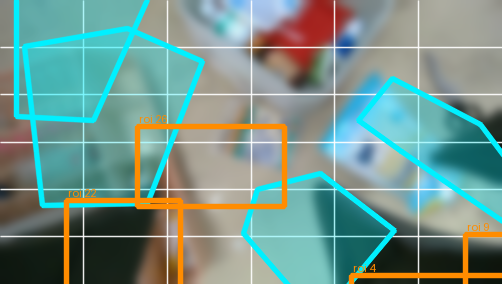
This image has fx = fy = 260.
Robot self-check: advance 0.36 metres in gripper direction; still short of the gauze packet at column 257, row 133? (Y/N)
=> N
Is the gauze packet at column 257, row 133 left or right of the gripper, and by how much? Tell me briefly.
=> Maybe 0.013 metres to the right.
